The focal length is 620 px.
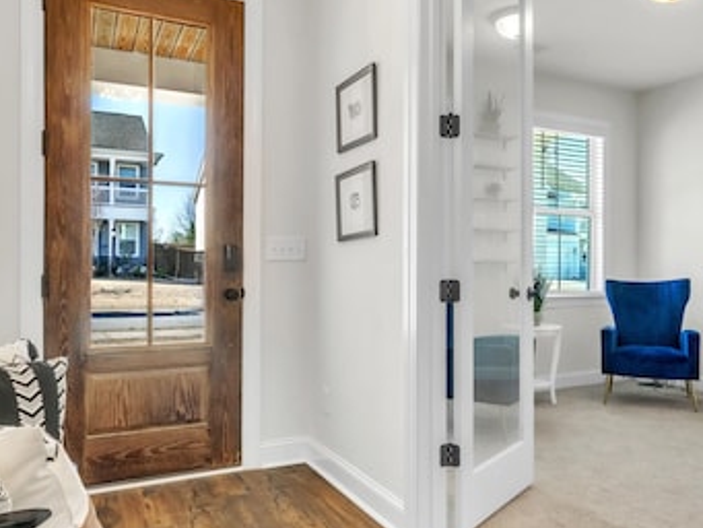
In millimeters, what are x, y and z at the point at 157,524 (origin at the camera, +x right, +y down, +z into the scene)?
(-751, 1019, 2398)

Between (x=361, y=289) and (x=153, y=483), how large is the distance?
4.36 feet

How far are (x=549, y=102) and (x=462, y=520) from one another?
13.3ft

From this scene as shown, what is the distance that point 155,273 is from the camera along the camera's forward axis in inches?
115

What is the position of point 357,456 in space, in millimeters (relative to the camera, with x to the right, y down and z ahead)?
(31, 841, 2654)

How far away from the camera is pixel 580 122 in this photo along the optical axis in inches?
212

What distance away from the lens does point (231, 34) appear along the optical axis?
3090mm

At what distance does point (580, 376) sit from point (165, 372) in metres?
3.78

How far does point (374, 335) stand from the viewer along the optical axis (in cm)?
254

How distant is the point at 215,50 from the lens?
305cm

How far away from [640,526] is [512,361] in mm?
796

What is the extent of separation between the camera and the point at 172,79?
2.97 meters

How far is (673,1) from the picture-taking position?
3.61 meters

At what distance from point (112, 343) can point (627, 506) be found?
2.37 m

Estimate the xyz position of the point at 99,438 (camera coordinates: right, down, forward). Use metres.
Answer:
(-1.12, 0.79, 2.79)

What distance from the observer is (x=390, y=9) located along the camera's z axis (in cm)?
245

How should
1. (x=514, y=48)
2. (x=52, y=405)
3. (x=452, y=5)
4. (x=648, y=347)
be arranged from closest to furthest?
(x=52, y=405), (x=452, y=5), (x=514, y=48), (x=648, y=347)

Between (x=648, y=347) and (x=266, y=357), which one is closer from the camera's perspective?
(x=266, y=357)

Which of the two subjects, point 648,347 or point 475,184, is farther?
point 648,347

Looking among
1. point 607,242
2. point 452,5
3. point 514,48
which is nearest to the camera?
point 452,5

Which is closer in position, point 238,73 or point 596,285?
point 238,73

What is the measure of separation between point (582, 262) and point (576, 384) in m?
1.09

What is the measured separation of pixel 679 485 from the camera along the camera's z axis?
9.16ft
